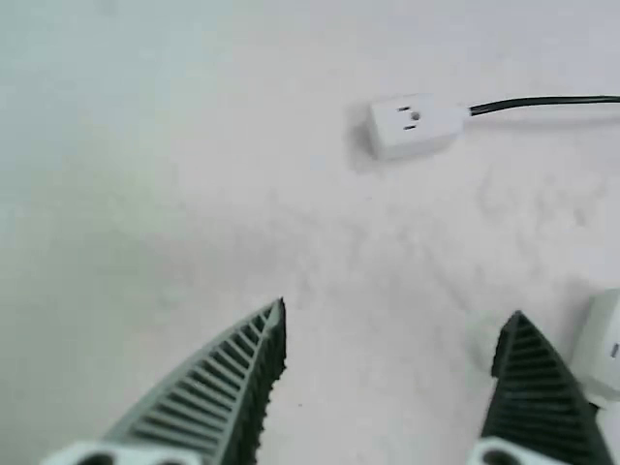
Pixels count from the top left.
**Question:** Estimate the real-world distance between the white block at column 605, row 343 and the surface at column 287, row 245. [meters] A rough figure will do.
**Answer:** 0.17

**Question:** Estimate the real-world distance between the socket at column 412, row 127 and the surface at column 473, row 270. [meters] A rough figure will do.
**Answer:** 0.09

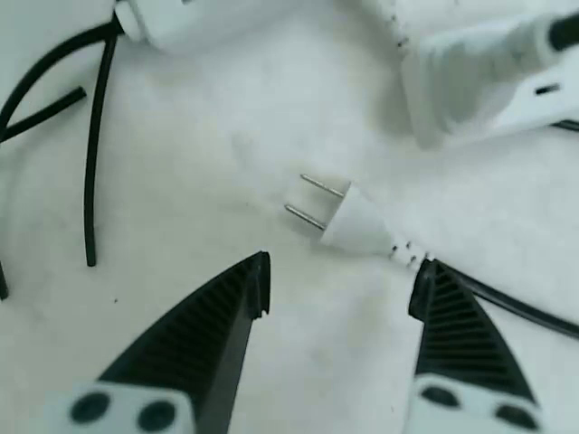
**Question:** Estimate the real-world distance between the prongs at column 307, row 218 and the surface at column 171, row 224. [meters] A rough figure will do.
**Answer:** 0.05

**Question:** Estimate the real-world distance between the surface at column 370, row 261 and the surface at column 93, row 108. [meters] A rough figure will do.
**Answer:** 0.11

